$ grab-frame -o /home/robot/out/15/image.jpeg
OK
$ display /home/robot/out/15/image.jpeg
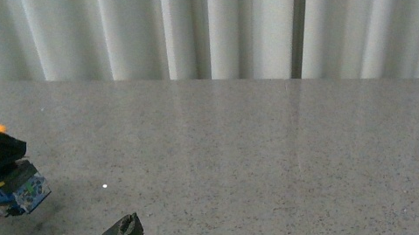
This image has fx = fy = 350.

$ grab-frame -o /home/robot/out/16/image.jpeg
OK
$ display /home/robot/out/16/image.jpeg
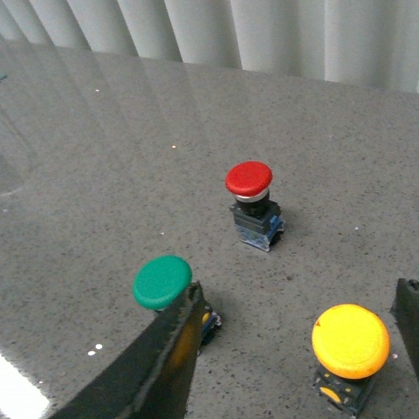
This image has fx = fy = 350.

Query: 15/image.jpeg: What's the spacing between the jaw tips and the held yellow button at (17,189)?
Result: approximately 29.5 centimetres
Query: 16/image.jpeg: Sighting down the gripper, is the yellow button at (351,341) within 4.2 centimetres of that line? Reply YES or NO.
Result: NO
